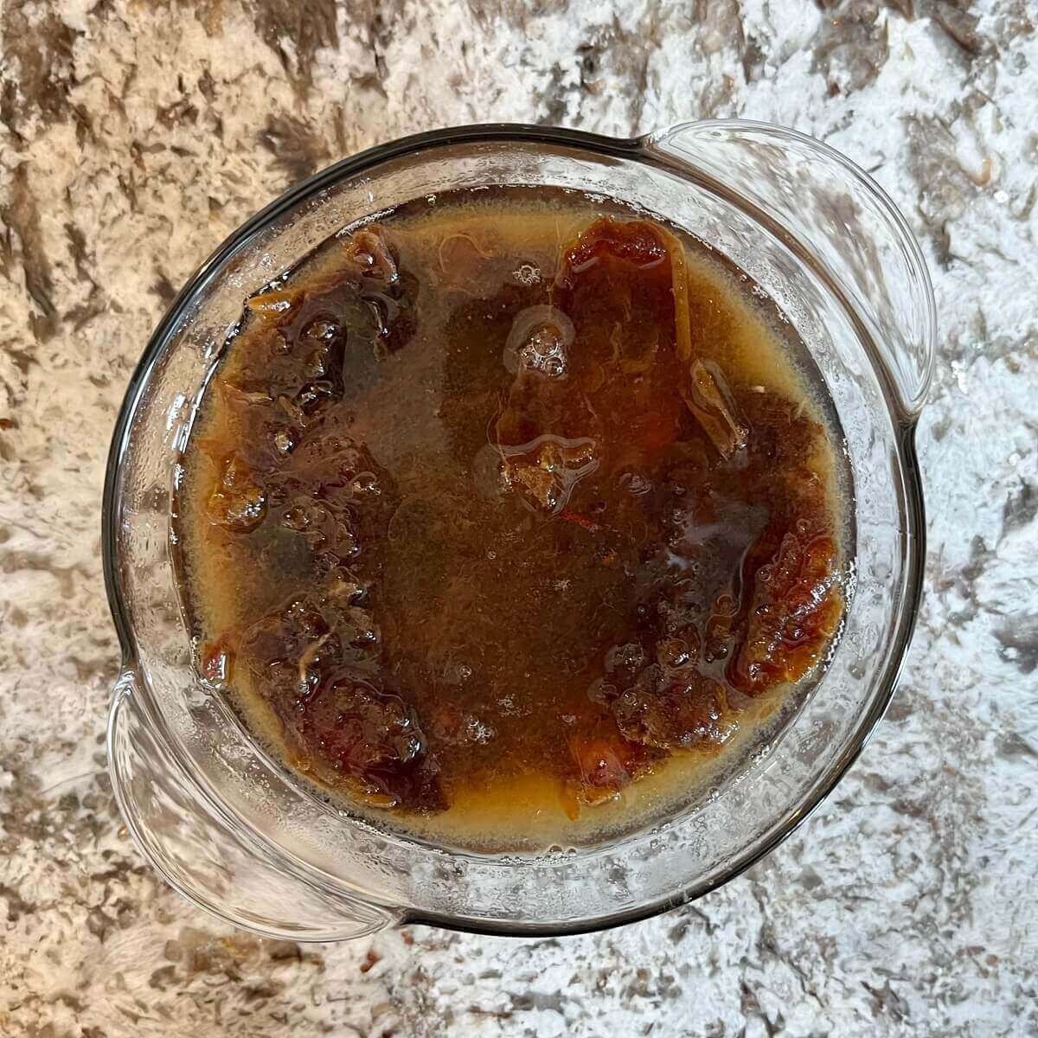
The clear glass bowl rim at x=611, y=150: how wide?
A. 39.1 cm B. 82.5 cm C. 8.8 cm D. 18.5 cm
D

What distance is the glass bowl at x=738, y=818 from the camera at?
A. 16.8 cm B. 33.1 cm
B

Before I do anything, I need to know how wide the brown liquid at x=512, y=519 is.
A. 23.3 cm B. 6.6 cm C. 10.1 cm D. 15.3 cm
D

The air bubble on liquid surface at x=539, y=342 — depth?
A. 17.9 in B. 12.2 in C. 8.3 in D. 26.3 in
B

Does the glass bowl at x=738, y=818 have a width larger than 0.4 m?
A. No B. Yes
A

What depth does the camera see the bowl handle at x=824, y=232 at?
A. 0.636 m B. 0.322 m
B

